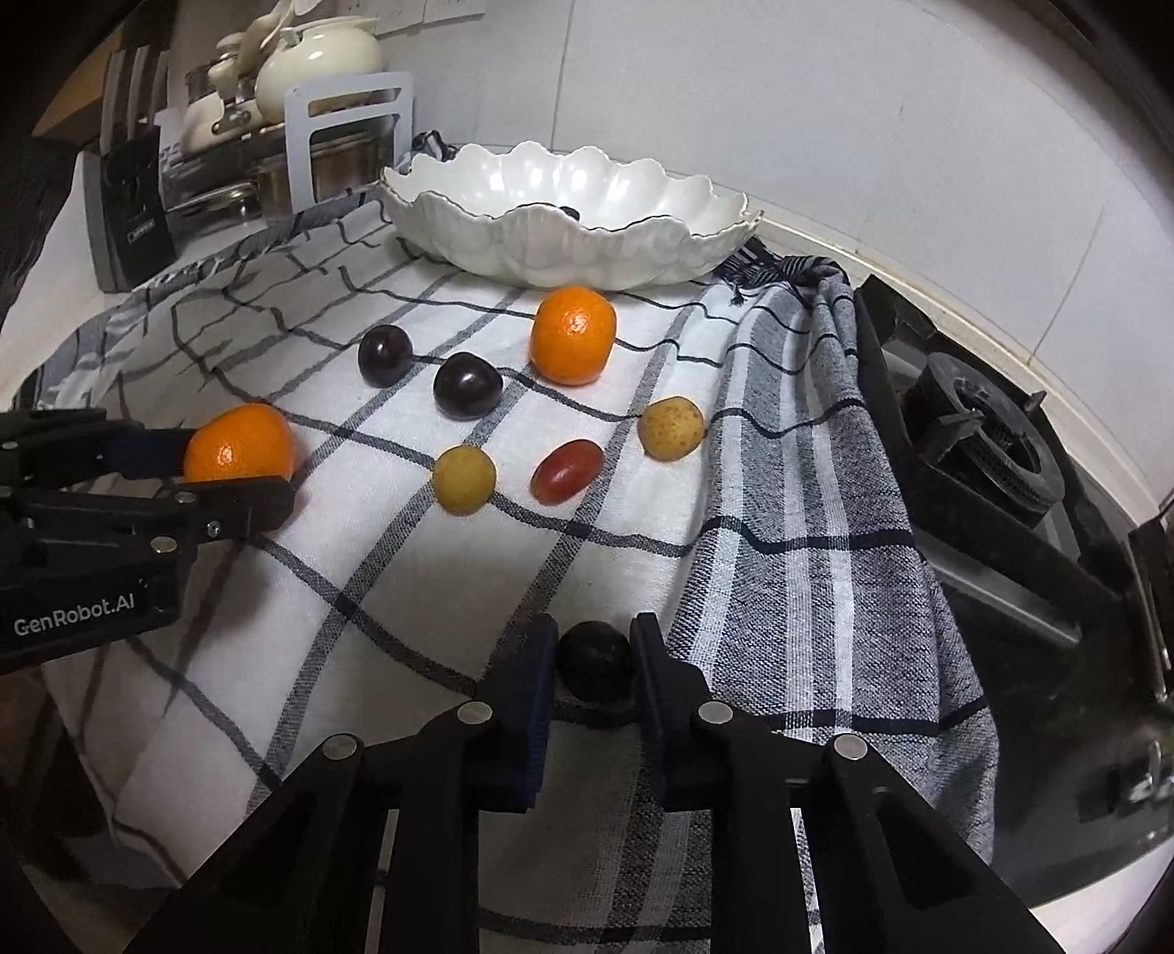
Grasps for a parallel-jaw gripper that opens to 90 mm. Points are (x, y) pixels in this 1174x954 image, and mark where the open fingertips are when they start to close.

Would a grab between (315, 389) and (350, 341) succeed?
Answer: No

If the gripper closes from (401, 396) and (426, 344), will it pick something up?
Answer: No

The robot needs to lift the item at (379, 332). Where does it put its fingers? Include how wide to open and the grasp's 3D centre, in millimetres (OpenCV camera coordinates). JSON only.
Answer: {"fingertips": [[338, 368], [438, 365]], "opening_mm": 52, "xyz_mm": [-98, -66, 192]}

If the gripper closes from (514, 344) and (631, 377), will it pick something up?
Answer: Yes

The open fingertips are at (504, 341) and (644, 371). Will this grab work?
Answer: Yes

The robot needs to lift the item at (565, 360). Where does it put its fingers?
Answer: [[507, 352], [632, 367]]

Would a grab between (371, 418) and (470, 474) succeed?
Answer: No

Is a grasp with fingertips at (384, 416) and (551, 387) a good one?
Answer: No

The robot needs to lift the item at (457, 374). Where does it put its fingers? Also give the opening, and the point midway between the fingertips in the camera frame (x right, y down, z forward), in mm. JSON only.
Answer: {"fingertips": [[412, 396], [529, 396]], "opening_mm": 51, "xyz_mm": [-53, -47, 184]}

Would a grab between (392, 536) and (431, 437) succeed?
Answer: No

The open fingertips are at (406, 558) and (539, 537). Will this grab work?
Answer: No

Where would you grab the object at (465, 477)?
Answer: [[404, 498], [524, 481]]

